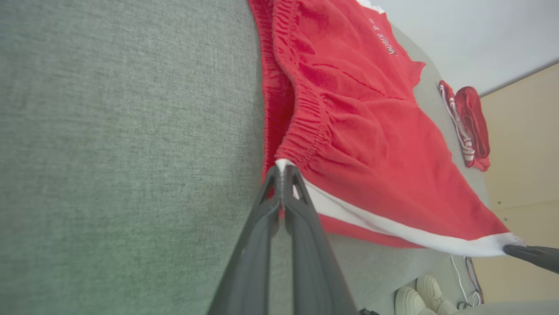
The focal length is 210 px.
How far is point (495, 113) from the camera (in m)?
1.115
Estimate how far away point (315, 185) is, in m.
0.145
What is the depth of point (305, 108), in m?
0.129
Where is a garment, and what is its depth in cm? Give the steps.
Location: (463, 104)
Opposite edges: (456, 128), (484, 118)
Apparent span = sqrt((484 - 456)^2 + (128 - 118)^2) = 30 px
Physical span: about 5.5 cm
Distance from the camera = focal length * physical span / apparent span = 210 * 5.5 / 30 = 38.5 cm
